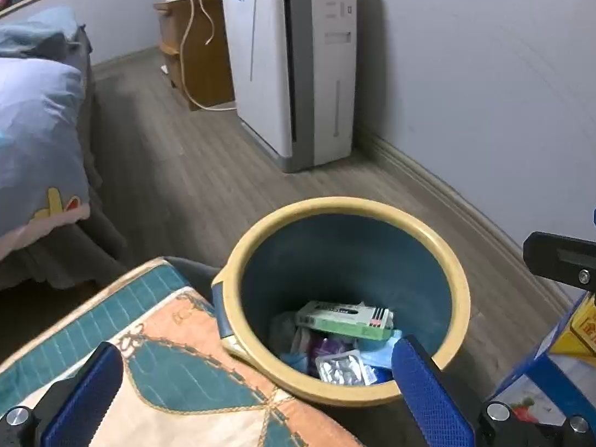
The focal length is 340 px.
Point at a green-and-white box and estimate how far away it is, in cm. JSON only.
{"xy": [343, 319], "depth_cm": 44.5}
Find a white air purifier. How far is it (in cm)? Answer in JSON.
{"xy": [297, 63], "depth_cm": 71.1}
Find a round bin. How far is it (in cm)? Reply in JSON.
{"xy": [450, 270], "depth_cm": 32.3}
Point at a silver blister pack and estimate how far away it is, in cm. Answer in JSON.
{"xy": [343, 372], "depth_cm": 42.8}
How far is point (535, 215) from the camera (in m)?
0.505
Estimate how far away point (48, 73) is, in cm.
37.2
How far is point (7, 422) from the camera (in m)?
0.058
